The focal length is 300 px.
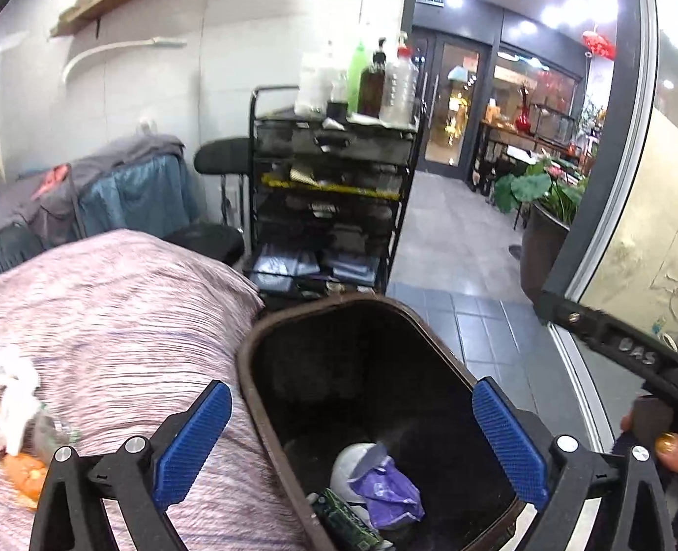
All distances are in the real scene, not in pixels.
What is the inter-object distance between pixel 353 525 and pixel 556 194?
6.918 ft

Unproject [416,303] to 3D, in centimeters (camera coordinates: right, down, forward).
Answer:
(38.0, 13.6, 144.3)

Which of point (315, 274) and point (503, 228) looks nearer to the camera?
point (315, 274)

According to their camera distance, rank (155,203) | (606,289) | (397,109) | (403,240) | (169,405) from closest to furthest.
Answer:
(169,405) < (397,109) < (155,203) < (606,289) < (403,240)

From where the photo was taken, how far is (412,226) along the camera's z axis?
7.590ft

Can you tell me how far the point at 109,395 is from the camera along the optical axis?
0.161m

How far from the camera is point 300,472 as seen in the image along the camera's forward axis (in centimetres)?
43.1

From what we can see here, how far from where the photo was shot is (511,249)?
2223mm

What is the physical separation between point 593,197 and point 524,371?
0.846 metres

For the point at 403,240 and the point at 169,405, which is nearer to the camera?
the point at 169,405

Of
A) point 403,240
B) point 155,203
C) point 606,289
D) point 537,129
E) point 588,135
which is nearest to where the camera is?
point 155,203

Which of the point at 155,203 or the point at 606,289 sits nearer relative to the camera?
the point at 155,203

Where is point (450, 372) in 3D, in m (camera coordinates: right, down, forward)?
(0.117, 0.101, 0.293)

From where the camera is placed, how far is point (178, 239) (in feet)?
2.809

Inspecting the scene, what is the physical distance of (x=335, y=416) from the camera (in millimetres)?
482

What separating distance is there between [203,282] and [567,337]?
5.214ft

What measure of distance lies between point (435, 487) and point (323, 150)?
2.015 ft

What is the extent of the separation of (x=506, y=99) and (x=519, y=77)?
426 millimetres

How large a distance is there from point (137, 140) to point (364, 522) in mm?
1243

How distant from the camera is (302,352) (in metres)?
0.360

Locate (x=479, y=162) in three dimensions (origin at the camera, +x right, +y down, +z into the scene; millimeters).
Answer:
(1833, -1527, 3501)

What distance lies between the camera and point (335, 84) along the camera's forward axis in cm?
57.8

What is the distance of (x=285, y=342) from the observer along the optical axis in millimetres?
333
